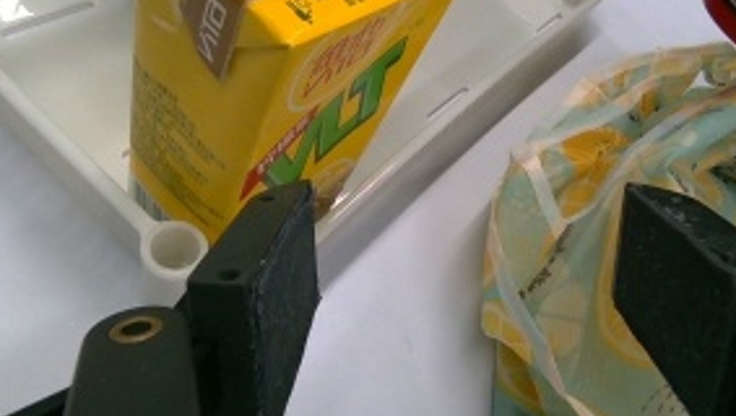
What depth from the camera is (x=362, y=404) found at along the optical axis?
18.4 cm

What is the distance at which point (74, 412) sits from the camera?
2.32 inches

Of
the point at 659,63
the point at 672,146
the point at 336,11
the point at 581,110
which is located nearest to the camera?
the point at 336,11

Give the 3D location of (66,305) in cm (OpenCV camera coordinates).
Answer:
(-8.9, 2.9, 17.2)

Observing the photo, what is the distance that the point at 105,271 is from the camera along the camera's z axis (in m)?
0.181

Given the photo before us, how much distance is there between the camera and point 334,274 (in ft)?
0.672

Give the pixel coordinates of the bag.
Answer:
(703, 149)

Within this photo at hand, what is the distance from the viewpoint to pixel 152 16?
121 mm

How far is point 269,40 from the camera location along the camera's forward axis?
4.11 inches

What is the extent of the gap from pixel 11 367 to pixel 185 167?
7.6 centimetres

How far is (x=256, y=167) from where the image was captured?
0.135 meters

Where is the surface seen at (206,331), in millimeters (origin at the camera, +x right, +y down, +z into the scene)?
(-21, 16, 75)

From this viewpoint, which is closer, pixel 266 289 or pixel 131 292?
pixel 266 289

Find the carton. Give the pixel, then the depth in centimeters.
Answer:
[276, 48], 10.5 centimeters

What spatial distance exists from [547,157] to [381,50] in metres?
0.102

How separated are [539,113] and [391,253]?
0.424 ft

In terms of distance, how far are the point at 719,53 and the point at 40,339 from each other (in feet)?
1.120

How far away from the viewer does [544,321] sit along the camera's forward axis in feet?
0.611

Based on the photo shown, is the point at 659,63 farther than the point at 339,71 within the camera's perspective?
Yes
